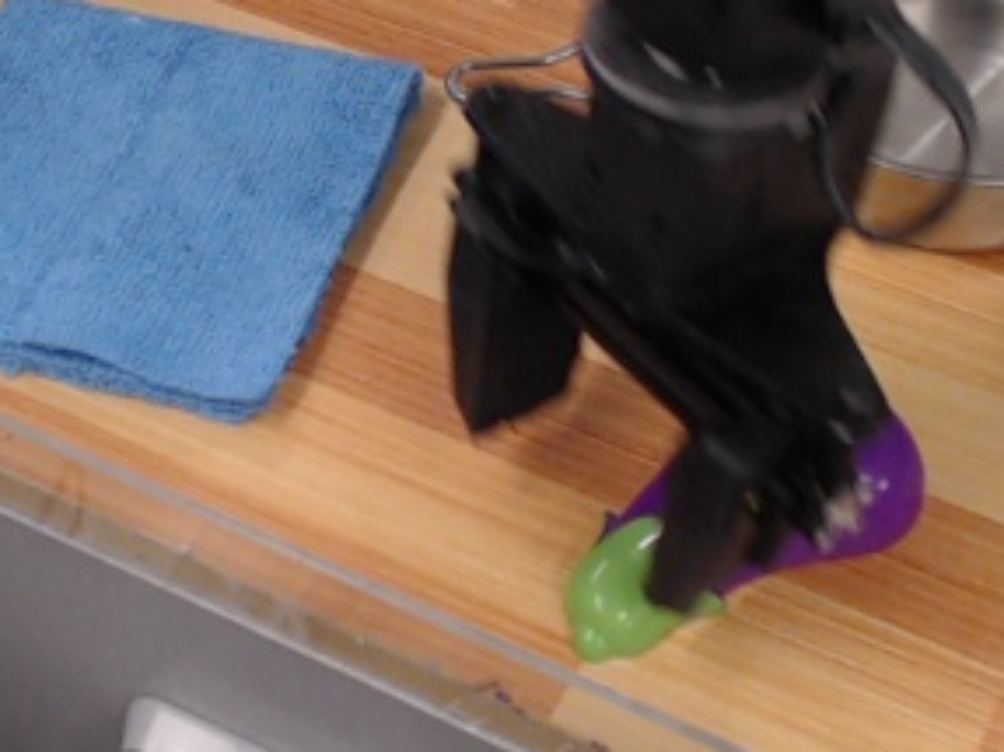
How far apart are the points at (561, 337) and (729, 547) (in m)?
0.070
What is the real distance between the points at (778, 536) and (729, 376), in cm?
3.7
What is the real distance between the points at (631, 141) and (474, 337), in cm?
7.3
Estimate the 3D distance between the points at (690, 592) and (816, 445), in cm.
3.9
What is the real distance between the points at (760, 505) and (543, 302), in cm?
7.0
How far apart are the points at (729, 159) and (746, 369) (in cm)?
3.6
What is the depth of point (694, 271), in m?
0.349
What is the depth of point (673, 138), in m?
0.334
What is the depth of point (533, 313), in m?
0.404
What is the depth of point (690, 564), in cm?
36.8
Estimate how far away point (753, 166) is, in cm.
34.1
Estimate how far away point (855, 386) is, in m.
0.343
